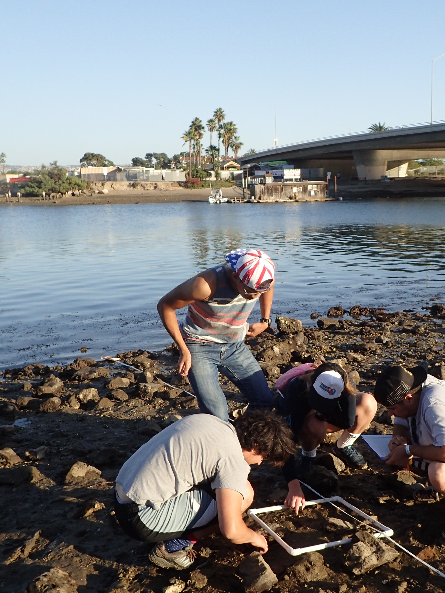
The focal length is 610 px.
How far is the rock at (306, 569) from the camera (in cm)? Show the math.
Endpoints: (285, 571), (326, 571)
Physical size ~ 25.4 cm
Size in pixels = 326 - 285 = 41 px
Distance from the camera = focal length * physical size / size in pixels = 610 * 25.4 / 41 = 377.9 cm
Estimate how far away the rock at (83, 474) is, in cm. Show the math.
Endpoints: (66, 474), (101, 473)
Physical size ~ 29.2 cm
Size in pixels = sqrt((101 - 66)**2 + (474 - 473)**2) = 35 px
Distance from the camera = focal length * physical size / size in pixels = 610 * 29.2 / 35 = 508.9 cm
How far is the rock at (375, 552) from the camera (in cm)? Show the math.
Endpoints: (355, 533), (395, 558)
Physical size ~ 29.6 cm
Size in pixels = sqrt((395 - 355)**2 + (558 - 533)**2) = 47 px
Distance from the camera = focal length * physical size / size in pixels = 610 * 29.6 / 47 = 384.2 cm
